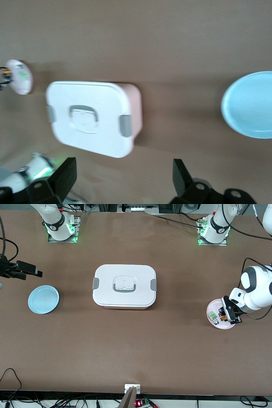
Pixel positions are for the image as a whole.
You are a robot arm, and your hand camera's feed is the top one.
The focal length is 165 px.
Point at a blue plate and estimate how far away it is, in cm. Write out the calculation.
Position in the image: (250, 106)
Endpoints: (246, 75), (246, 135)
Size in pixels = 135 - 75 = 60 px
Real size: about 17.0 cm
Depth = focal length * real size / size in pixels = 165 * 17.0 / 60 = 46.8 cm
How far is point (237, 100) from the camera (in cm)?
45.9
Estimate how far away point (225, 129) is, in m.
0.500
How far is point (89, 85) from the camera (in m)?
0.486
